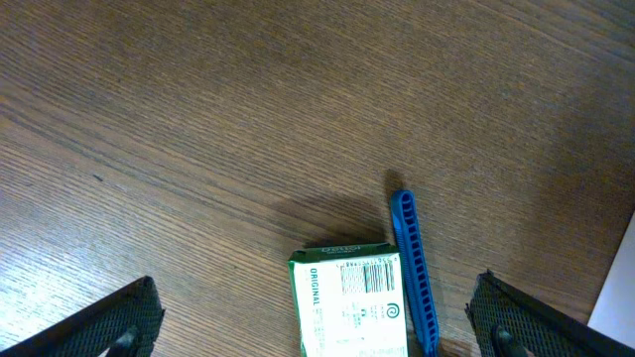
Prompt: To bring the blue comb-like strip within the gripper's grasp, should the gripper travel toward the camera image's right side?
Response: yes

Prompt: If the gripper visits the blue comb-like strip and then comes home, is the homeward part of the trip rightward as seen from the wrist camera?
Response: no

